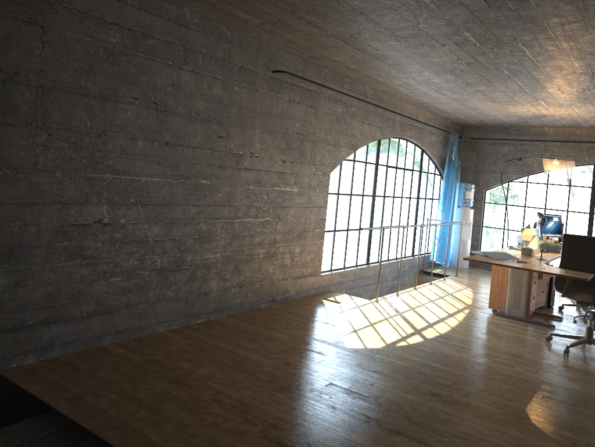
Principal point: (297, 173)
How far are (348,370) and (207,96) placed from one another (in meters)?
2.38

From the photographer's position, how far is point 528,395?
342cm

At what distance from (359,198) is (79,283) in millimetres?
31967

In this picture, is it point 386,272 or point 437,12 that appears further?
point 386,272

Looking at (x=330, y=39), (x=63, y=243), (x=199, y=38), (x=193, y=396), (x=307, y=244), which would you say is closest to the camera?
(x=193, y=396)

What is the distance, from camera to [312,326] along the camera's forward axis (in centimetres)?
455

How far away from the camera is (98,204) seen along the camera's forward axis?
3491 mm

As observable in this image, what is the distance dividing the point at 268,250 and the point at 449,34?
2579 millimetres

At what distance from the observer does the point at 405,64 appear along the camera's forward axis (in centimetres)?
509

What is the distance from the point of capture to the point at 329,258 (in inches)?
804

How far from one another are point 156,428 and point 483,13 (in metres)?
3.18

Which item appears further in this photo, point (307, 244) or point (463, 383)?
point (307, 244)

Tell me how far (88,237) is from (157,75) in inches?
49.5

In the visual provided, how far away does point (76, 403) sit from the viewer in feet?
8.91

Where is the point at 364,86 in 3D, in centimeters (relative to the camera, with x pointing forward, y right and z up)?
(637, 83, 108)

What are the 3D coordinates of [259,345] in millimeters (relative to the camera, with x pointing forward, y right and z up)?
(3906, -290, -1307)

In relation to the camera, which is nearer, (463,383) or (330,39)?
(463,383)

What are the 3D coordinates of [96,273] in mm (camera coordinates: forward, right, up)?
(3515, -1380, -686)

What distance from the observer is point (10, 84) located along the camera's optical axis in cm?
297

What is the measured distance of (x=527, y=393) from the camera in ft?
11.4

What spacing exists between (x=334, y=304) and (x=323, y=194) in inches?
47.5

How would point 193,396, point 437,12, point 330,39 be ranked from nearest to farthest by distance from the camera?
1. point 193,396
2. point 437,12
3. point 330,39

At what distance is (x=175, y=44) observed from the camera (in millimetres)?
3920
